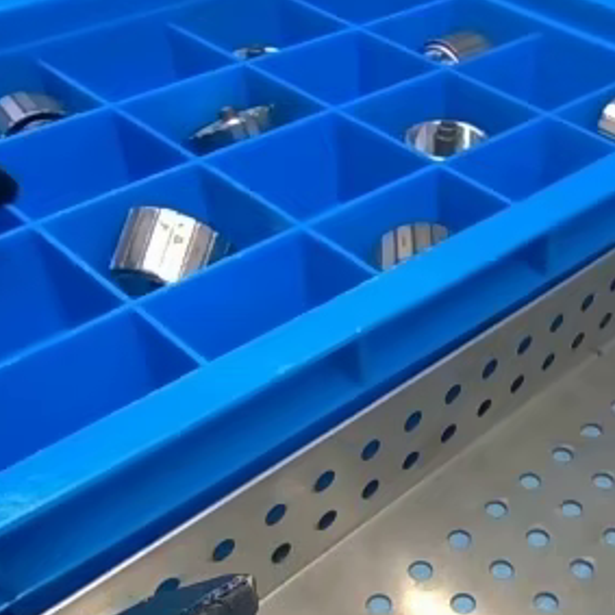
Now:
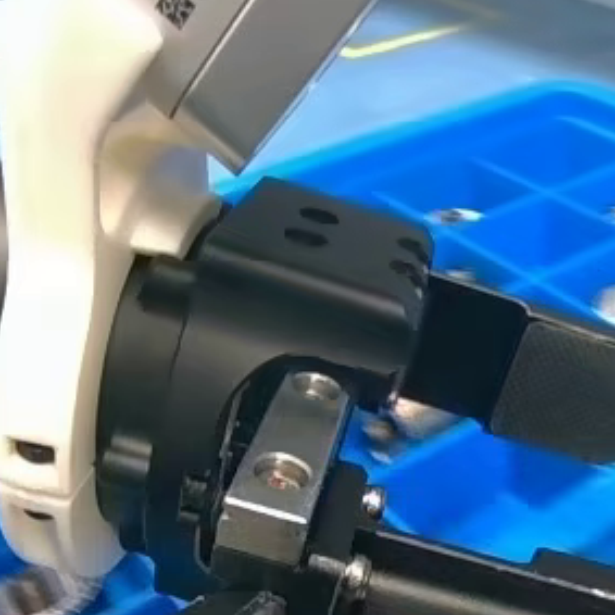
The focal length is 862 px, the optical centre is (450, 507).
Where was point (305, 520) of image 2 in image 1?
moved
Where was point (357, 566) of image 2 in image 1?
moved
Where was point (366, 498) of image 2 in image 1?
moved
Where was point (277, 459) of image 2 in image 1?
moved
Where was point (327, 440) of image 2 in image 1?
moved
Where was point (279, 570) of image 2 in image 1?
moved
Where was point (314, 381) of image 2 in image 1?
moved
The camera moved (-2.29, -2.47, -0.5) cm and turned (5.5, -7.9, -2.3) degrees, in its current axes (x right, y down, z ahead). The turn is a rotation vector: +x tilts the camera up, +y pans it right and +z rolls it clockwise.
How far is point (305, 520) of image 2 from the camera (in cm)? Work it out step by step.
Same point in image 1: it moved, so can't triangulate
Depth ≈ 10.0 cm
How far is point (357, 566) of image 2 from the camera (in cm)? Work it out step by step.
Same point in image 1: it moved, so can't triangulate
Depth ≈ 11.0 cm
